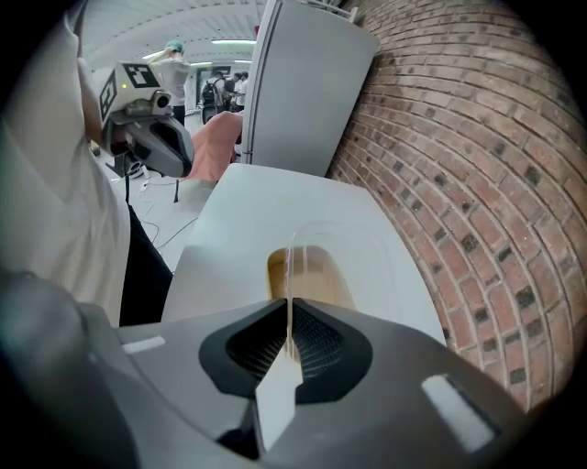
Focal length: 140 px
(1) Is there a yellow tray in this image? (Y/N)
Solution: Y
